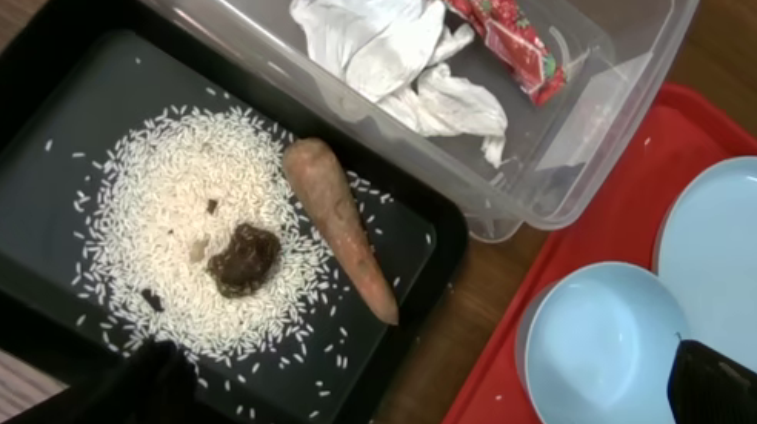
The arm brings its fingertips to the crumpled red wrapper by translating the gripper 4.5 cm right, 3.5 cm up and 28.9 cm forward.
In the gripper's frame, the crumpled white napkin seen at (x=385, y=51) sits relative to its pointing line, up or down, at 1.0 cm up.
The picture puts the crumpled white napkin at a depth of 32.7 cm.
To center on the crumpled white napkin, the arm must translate left.
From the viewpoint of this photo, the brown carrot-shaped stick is 29.7 cm away.
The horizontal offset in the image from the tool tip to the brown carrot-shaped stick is 5.4 cm left.
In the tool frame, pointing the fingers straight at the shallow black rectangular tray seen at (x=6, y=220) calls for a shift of 24.0 cm left and 6.6 cm down.
